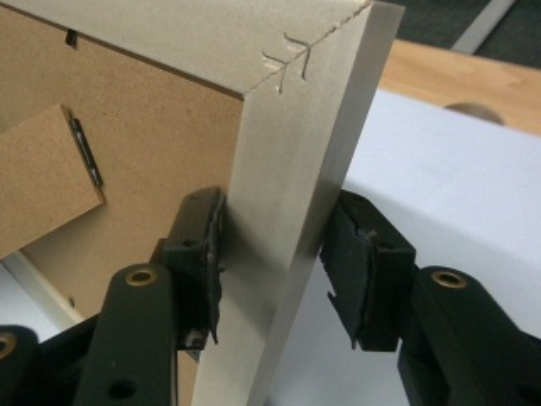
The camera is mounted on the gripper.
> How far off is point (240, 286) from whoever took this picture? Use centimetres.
It's roughly 9.9 centimetres from the lens.
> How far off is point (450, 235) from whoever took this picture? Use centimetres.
It's roughly 23.6 centimetres from the lens.
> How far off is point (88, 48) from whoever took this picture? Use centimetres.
It's roughly 12.7 centimetres from the lens.
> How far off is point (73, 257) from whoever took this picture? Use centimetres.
It's roughly 19.6 centimetres from the lens.
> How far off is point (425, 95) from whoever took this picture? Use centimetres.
It's roughly 33.7 centimetres from the lens.
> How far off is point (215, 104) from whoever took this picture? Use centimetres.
It's roughly 9.2 centimetres from the lens.
